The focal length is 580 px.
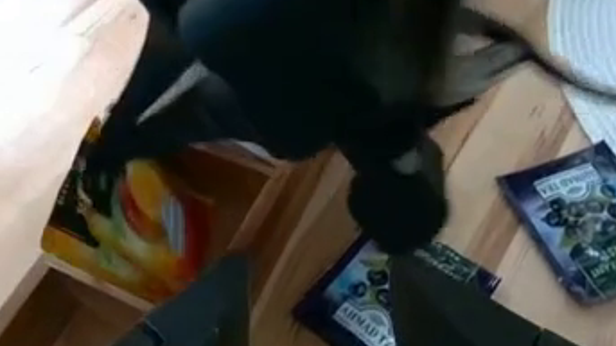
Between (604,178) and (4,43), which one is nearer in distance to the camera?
(604,178)

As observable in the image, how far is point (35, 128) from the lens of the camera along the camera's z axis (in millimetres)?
339

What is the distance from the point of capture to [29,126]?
34.0cm

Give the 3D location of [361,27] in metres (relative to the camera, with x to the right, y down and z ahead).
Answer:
(0.012, -0.032, 0.128)

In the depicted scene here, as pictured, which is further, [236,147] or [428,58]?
[236,147]

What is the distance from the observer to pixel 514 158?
0.321 metres

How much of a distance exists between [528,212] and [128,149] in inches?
7.81

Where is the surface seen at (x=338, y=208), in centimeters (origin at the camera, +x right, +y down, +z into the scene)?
(1.5, 1.9, 30.4)

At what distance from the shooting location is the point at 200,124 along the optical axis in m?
0.202

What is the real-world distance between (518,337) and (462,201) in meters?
0.237

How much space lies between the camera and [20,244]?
0.293 metres

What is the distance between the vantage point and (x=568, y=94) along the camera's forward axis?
1.134ft

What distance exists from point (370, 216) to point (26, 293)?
143mm

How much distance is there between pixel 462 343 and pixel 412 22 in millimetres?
93

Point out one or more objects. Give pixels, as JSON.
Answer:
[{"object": "dark blue packet", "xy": [381, 302]}]

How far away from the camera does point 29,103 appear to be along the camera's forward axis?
0.350 m

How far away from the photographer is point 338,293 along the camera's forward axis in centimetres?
27.3

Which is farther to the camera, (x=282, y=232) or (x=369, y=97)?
(x=282, y=232)
